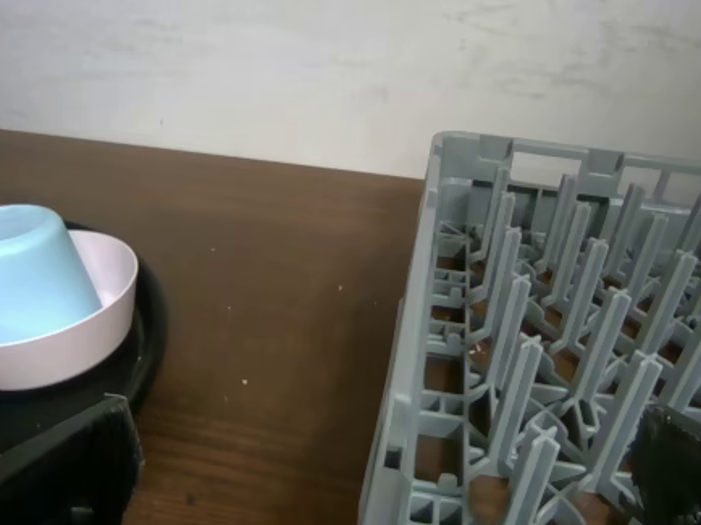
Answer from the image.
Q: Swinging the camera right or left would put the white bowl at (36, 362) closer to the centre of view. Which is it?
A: left
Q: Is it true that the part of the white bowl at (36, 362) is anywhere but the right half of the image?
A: yes
